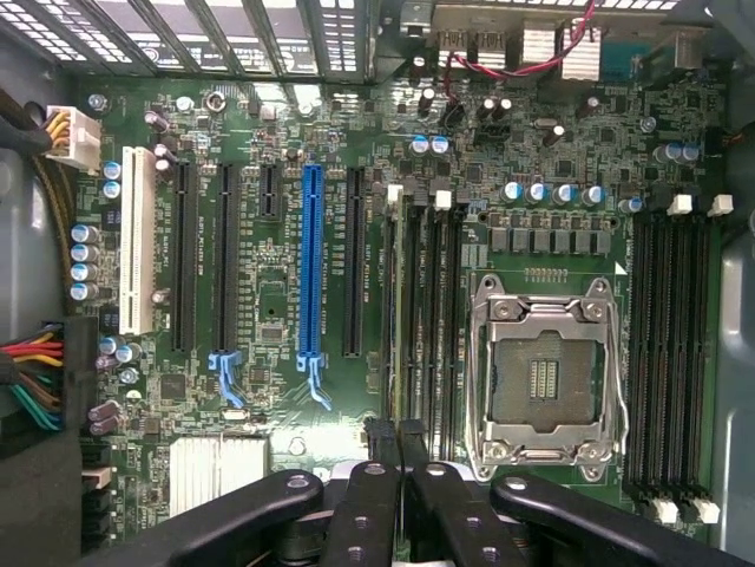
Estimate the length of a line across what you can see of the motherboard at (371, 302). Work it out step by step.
Real size ≈ 32.1 cm
Opposite edges: (79, 304), (716, 301)
Apparent size = √((716 - 79)² + (304 - 301)²) = 637 px
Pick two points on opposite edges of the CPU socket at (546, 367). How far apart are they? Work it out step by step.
Real size ≈ 8.4 cm
Opposite edges: (545, 463), (547, 295)
Apparent size = √((547 - 545)² + (463 - 295)²) = 168 px
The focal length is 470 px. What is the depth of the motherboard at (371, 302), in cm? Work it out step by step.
Distance from the camera = focal length × real size / apparent size = 470 × 32.1 / 637 = 23.7 cm
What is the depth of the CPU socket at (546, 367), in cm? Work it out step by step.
Distance from the camera = focal length × real size / apparent size = 470 × 8.4 / 168 = 23.5 cm
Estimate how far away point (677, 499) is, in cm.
22.7
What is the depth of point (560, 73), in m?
0.204
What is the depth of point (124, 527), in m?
0.229
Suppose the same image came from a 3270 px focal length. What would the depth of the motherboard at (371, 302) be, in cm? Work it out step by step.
Distance from the camera = focal length × real size / apparent size = 3270 × 32.1 / 637 = 164.8 cm
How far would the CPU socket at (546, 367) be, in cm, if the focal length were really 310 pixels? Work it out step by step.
Distance from the camera = focal length × real size / apparent size = 310 × 8.4 / 168 = 15.5 cm
